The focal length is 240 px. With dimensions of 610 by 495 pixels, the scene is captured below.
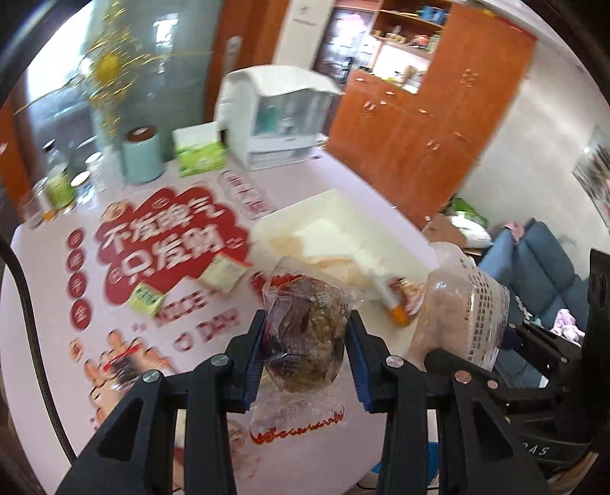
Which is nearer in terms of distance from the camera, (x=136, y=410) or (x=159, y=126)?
(x=136, y=410)

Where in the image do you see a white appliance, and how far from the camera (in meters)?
[282,114], 0.541 meters

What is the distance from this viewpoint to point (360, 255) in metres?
0.516

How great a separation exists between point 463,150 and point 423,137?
348 millimetres

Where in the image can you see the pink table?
[45,342]

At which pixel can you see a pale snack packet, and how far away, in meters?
[225,272], 0.389 meters

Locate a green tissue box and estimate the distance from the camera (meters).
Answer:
[198, 154], 0.525 meters

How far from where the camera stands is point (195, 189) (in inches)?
20.54

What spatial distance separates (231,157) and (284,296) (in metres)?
0.678

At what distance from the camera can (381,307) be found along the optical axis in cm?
43.2

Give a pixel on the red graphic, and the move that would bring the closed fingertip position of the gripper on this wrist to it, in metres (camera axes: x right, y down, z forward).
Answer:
[167,243], offset (-0.268, -0.063, 0.277)

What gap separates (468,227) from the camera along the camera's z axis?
4.595 feet

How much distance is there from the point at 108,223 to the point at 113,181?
13.3 centimetres

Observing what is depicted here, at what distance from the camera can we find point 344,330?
0.328 ft

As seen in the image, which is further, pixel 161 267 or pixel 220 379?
pixel 161 267

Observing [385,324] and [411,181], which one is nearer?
[385,324]

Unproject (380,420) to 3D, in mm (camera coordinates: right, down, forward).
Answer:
(126, 266, 301)

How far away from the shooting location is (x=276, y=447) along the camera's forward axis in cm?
24.6

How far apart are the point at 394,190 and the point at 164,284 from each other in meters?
2.004

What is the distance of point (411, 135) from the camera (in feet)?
5.165

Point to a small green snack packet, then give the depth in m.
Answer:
(145, 299), 0.311 m

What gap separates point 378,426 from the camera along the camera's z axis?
293 mm

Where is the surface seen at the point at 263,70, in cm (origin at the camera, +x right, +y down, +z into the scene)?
(-9.4, -43.9, 41.3)
